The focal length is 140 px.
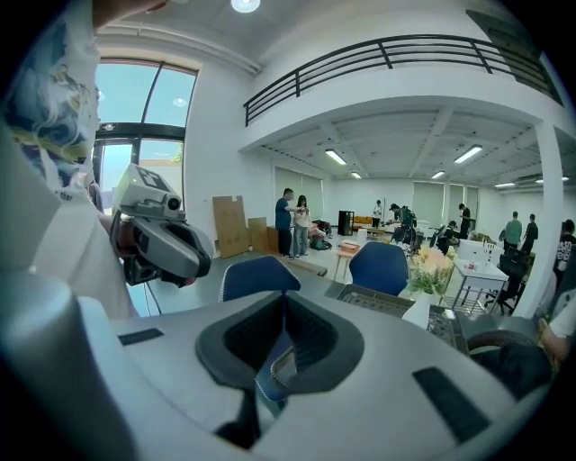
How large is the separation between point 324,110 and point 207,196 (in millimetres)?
2628

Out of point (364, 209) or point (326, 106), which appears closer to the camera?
point (326, 106)

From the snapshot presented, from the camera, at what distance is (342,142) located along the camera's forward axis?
259.0 cm

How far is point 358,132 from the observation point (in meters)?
2.380

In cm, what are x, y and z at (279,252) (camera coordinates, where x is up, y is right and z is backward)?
(-70.3, -22.9, -355.0)

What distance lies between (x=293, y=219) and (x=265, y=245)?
1.100 m

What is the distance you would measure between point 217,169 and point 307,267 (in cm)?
277.8

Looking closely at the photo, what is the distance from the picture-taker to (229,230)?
278.6 centimetres

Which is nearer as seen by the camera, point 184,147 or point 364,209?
point 184,147

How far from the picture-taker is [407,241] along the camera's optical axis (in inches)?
58.11

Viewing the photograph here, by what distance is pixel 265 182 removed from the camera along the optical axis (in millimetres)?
3682

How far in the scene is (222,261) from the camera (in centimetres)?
264.8

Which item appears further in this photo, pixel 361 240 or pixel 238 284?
pixel 361 240

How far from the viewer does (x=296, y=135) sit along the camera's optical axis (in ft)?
9.013

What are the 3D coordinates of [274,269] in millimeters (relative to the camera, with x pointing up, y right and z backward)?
(-247, -79, -745)

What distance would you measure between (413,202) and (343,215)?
3144mm

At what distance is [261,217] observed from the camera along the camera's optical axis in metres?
3.736
